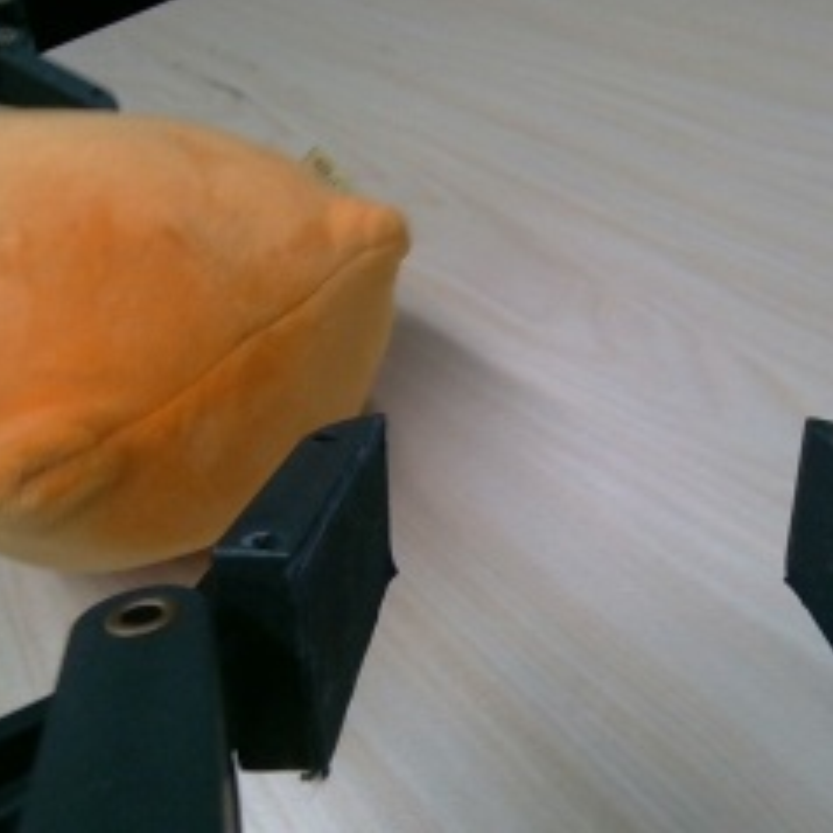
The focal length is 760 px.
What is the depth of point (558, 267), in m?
0.273
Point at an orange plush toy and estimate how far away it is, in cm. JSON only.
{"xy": [127, 330], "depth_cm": 15.2}
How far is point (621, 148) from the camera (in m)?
0.321
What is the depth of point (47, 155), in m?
0.157
